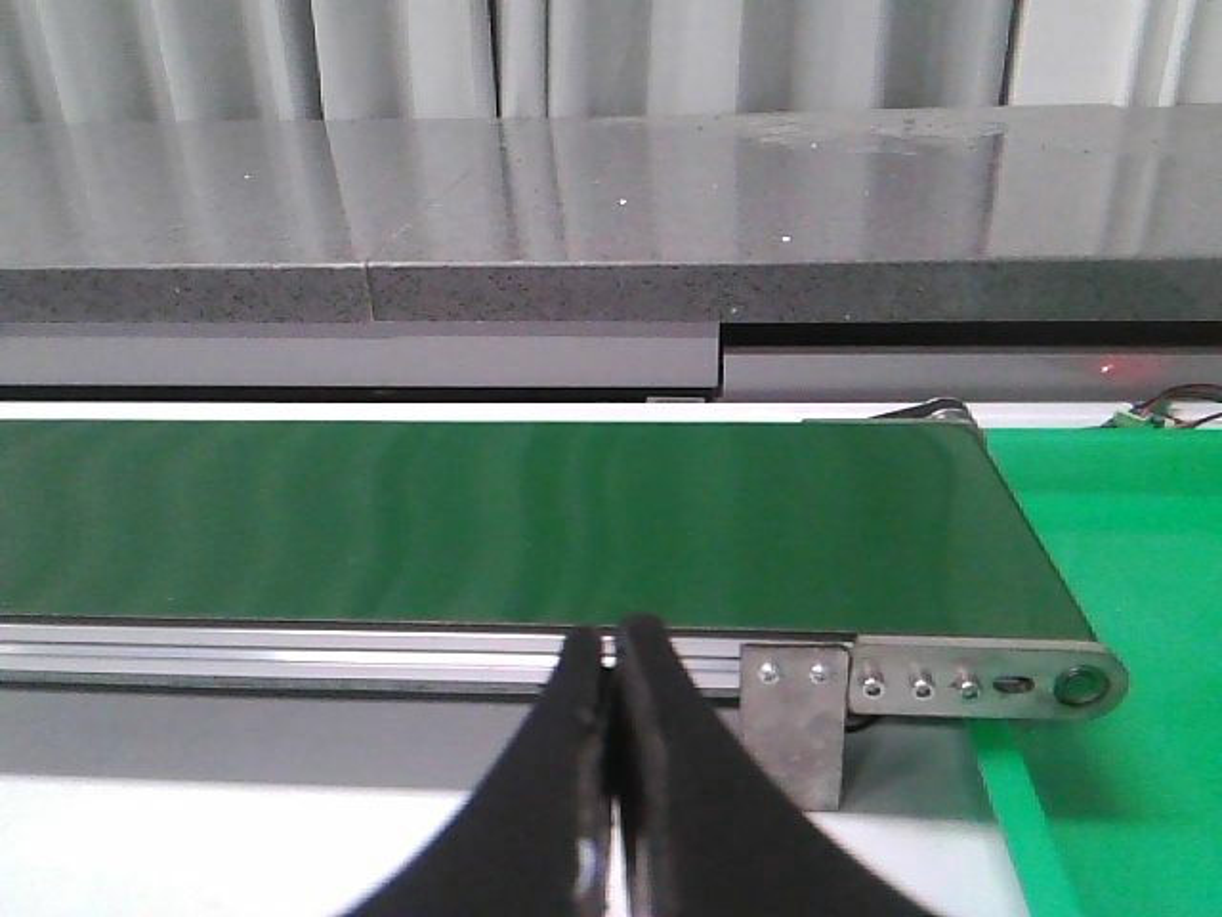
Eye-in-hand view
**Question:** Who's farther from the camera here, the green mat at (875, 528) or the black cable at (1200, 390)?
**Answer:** Farther: the black cable

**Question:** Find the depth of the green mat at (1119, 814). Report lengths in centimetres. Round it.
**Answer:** Roughly 31 cm from the viewpoint.

